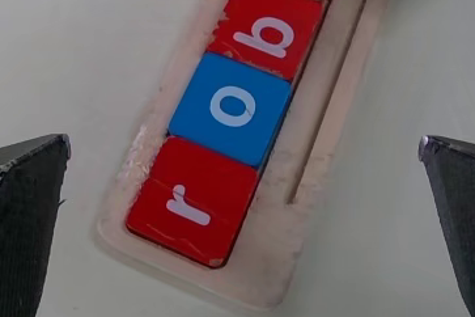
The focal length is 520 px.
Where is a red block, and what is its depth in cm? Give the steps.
Position in the image: (189, 208)
Opposite edges: (172, 249), (215, 153)
Size in the image = √((215 - 172)² + (249 - 153)²) = 105 px
True size ≈ 3.2 cm
Depth = focal length · true size / size in the image = 520 · 3.2 / 105 = 15.8 cm
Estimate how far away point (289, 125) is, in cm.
16.9
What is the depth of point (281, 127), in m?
0.17
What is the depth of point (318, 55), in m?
0.18
